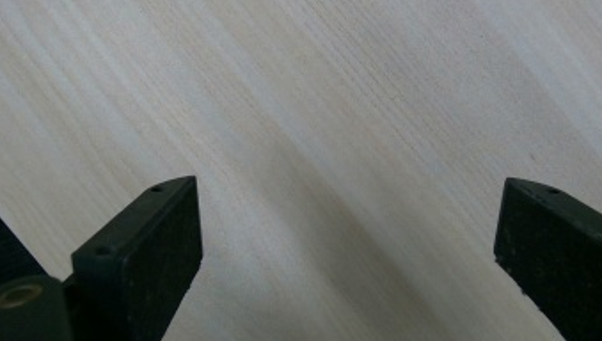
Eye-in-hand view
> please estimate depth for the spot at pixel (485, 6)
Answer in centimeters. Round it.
Around 13 centimeters.
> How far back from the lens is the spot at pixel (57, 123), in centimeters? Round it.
That's 15 centimeters.
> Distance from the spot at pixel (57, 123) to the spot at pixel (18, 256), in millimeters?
It comes to 58 millimeters.
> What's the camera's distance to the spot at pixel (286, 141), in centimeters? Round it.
Depth: 15 centimeters.
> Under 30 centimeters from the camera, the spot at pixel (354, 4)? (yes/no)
Yes
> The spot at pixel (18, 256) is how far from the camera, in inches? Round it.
Approximately 6 inches.
